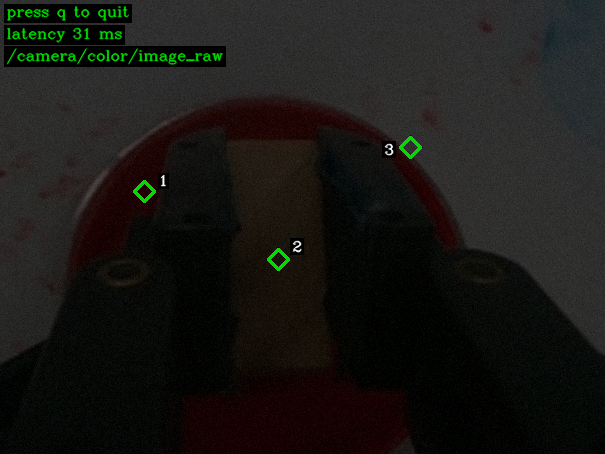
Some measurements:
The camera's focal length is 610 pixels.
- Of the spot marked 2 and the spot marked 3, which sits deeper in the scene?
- the spot marked 3
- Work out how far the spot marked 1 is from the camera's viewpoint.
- 4.7 inches
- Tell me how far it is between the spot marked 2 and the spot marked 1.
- 1.3 inches
